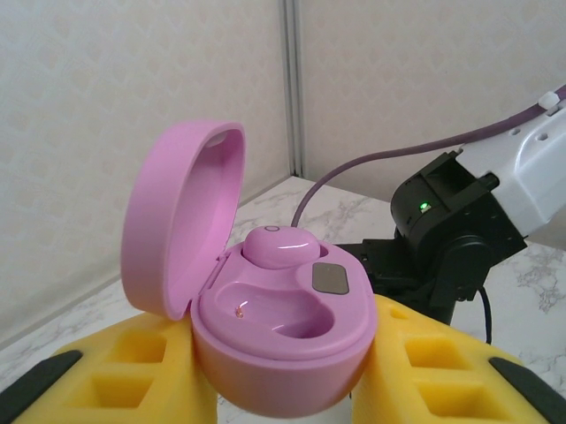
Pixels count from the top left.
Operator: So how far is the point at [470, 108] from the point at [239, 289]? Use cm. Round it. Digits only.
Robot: 74
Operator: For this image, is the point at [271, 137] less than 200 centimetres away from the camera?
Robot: yes
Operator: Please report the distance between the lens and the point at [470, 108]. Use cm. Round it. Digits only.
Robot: 68
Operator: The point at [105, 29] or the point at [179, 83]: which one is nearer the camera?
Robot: point at [105, 29]
